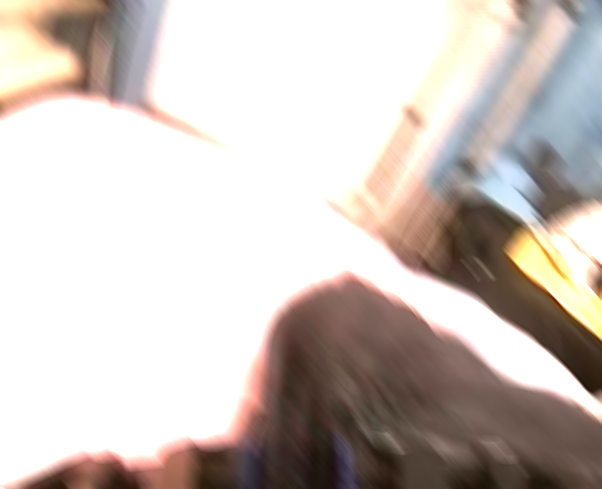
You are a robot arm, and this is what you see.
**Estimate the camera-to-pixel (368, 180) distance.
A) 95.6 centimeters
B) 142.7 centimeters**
B

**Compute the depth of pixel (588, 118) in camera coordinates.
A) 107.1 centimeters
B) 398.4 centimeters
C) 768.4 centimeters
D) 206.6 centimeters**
A

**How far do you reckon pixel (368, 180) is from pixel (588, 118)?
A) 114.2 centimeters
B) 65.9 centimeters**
B

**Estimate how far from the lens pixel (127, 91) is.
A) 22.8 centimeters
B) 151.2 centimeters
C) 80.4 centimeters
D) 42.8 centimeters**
B

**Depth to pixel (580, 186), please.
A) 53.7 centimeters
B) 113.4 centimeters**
B

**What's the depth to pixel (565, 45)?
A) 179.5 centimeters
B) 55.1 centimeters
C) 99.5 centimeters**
C

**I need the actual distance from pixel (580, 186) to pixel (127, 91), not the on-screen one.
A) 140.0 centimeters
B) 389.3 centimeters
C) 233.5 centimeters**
A

